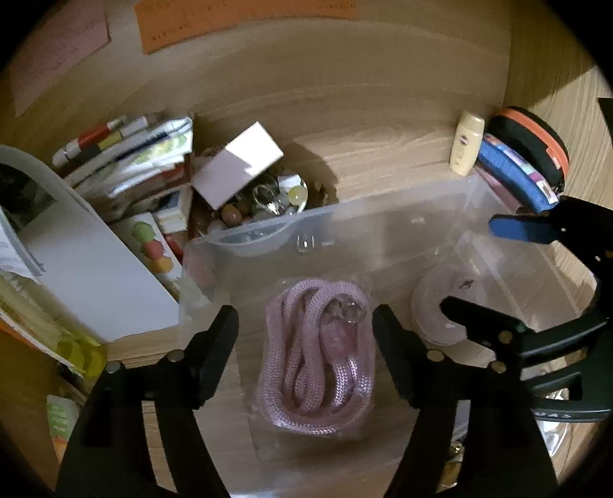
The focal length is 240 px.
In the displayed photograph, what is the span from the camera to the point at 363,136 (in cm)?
26.1

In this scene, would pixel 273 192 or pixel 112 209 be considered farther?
pixel 273 192

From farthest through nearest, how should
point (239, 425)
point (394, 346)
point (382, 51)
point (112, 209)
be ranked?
point (382, 51)
point (239, 425)
point (112, 209)
point (394, 346)

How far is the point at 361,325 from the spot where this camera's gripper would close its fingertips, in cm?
5.0

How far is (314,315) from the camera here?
16.1 centimetres

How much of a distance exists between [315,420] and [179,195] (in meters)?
0.17

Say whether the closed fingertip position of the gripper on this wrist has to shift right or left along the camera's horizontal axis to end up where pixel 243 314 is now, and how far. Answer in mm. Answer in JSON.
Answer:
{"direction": "left", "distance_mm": 54}

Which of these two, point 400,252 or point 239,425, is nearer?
point 239,425

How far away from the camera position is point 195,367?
0.220 ft

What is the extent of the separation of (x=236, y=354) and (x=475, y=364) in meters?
0.20

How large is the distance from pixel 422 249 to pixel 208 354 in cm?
21.5

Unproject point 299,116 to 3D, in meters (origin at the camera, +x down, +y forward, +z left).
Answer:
(-0.138, 0.221, 0.007)

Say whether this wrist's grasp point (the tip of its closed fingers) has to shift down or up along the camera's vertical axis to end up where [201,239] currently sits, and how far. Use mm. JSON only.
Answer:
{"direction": "up", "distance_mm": 40}

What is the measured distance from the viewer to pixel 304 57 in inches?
6.84

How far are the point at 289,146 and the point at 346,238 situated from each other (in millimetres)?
120

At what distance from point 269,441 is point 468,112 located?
43.2cm

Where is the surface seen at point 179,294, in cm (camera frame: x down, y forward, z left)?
(4.1, 17.9, 10.9)

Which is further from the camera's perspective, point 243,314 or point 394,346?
point 243,314

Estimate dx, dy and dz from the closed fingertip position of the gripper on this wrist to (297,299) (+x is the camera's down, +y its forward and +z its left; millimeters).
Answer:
(3, 38, 6)

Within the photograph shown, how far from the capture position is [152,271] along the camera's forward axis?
154 mm

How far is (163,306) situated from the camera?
0.560 feet

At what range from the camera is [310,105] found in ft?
0.71

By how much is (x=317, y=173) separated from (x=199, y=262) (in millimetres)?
182

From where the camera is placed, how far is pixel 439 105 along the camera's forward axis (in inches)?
9.82

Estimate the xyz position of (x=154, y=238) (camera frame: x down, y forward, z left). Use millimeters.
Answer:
(-6, 142, 107)

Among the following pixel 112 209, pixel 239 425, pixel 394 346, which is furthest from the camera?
pixel 239 425

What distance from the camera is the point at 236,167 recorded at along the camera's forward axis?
16.8 cm
